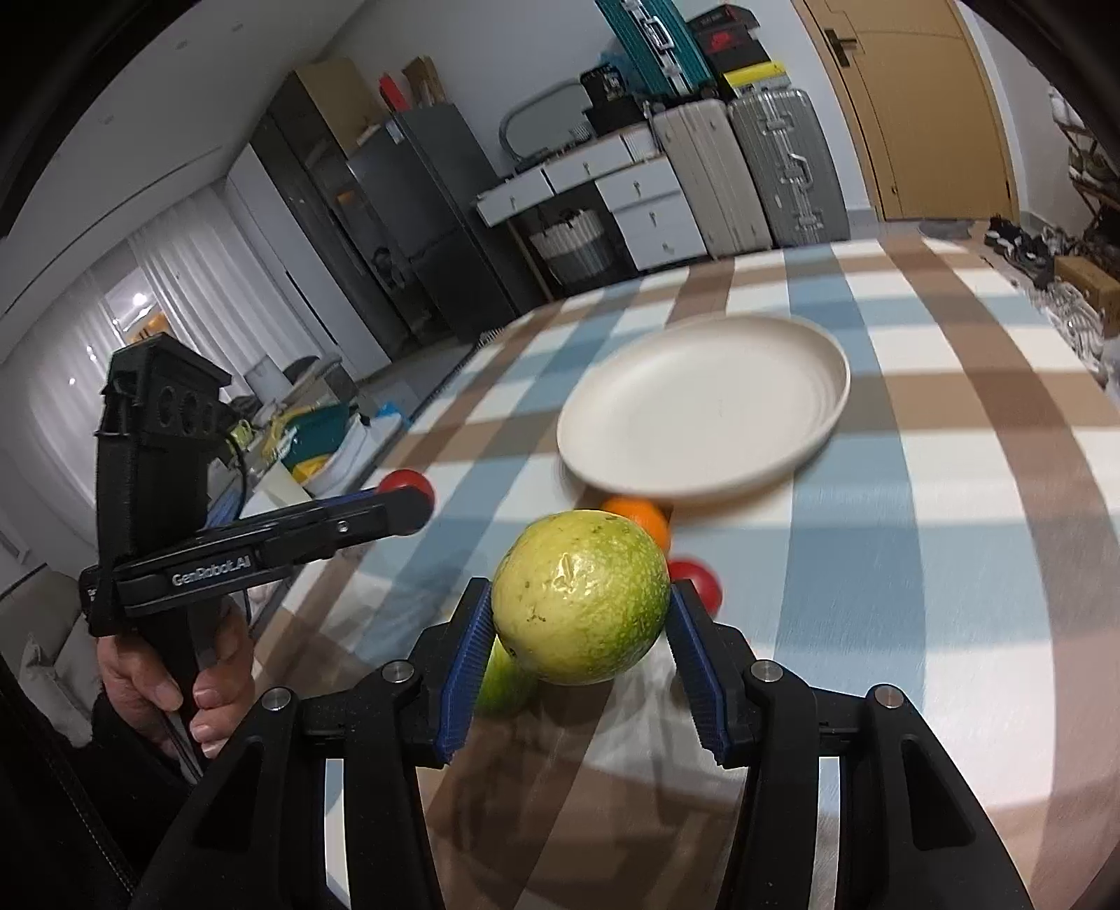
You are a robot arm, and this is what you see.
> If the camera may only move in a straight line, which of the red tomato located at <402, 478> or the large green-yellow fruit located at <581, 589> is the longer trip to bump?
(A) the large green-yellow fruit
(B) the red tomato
B
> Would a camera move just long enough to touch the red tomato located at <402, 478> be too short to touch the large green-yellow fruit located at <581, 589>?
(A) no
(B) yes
A
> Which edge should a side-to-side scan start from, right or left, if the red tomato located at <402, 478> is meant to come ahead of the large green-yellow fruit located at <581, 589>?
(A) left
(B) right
A
